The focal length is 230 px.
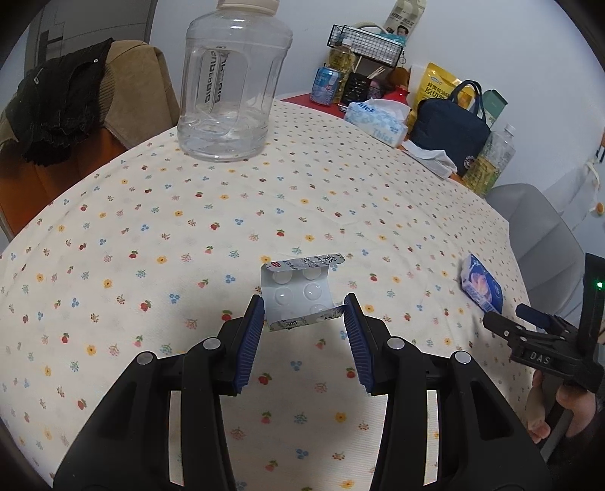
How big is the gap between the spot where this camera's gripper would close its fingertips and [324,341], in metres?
0.039

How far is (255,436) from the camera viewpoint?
9.3cm

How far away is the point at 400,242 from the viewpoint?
0.240 meters

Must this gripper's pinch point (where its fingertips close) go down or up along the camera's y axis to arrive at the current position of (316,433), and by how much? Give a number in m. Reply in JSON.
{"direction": "down", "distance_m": 0.077}

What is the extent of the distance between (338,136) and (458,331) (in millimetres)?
380

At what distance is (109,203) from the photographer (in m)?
0.165

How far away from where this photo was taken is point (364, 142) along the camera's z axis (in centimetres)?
42.7

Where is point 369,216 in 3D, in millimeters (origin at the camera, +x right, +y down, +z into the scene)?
(76, -29, 256)

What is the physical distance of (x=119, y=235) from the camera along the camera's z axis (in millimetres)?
149

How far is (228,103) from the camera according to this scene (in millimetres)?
212

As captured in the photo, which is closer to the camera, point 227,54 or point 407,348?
point 407,348

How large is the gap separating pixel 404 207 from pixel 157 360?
313 mm

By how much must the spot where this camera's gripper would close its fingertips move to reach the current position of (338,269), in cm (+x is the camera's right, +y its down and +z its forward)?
(3.0, -1.2, 6.1)

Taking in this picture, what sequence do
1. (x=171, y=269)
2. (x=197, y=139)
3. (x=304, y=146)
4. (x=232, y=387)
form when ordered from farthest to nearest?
(x=304, y=146), (x=197, y=139), (x=171, y=269), (x=232, y=387)

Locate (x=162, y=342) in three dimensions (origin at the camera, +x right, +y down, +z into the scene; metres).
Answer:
(-0.085, 0.061, 0.113)

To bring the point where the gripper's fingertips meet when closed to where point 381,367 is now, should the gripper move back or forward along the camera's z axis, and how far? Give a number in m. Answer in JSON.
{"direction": "back", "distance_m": 0.064}

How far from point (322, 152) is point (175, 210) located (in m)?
0.235

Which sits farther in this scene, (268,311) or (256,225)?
(256,225)

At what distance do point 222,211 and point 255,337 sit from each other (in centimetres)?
13.5

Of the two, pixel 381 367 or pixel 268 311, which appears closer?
pixel 381 367

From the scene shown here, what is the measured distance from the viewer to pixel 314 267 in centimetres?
13.7

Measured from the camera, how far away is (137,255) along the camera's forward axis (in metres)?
0.145

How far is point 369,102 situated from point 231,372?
570mm

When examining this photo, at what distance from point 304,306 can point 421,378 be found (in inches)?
3.29

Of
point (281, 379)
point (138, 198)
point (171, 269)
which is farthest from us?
point (138, 198)

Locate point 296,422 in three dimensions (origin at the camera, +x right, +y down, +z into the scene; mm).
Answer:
(-3, 104, 105)

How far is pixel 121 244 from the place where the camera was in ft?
0.476
